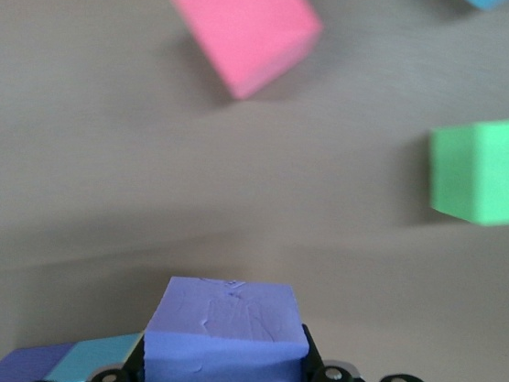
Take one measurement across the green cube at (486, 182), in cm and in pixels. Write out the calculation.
Real span ≈ 6.1 cm
Opposite edges: (485, 123), (487, 224)
Apparent span = sqrt((487 - 485)^2 + (224 - 123)^2) = 101 px
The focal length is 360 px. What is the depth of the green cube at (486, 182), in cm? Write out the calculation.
Depth = focal length * real span / apparent span = 360 * 6.1 / 101 = 21.7 cm
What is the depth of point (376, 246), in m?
0.280
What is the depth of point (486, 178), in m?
0.209
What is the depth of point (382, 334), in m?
0.294
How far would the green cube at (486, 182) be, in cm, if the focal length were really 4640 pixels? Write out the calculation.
Depth = focal length * real span / apparent span = 4640 * 6.1 / 101 = 280.2 cm
